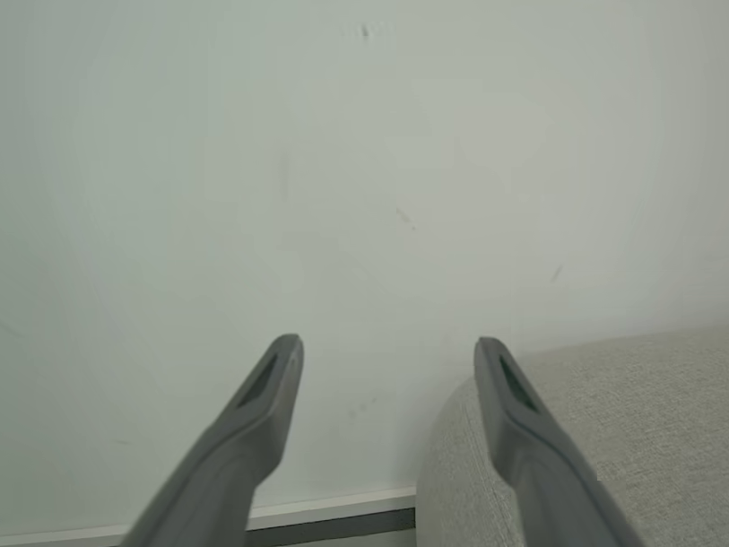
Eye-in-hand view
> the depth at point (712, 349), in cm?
Looks like 29.6 centimeters.
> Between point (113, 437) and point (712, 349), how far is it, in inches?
That's roughly 23.8 inches.
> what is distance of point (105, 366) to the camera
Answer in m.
About 0.474 meters.
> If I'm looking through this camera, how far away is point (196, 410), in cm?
49.7 centimeters or so.
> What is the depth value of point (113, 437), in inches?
Roughly 19.8 inches from the viewpoint.
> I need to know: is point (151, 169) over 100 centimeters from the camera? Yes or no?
No.
